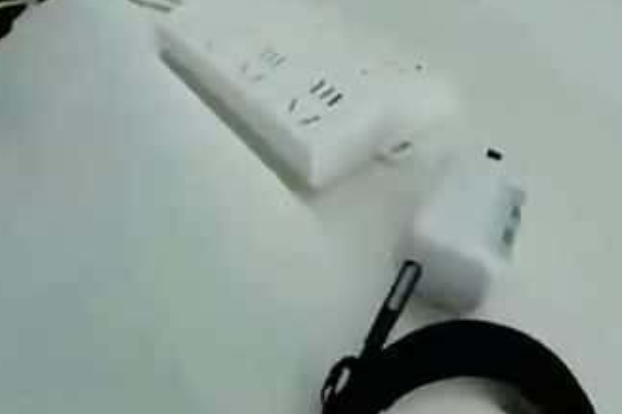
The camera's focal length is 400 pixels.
Q: Kindly provide the distance between the counter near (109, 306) and the white charger near (466, 233).
A: About 5.7 in
Q: How wide is the white charger, so I know how far to open the claw?
A: About 1.4 in
Q: Which is further off, the white charger or the counter?
A: The counter
Q: Give me the depth of the power strip.
A: About 6.7 in
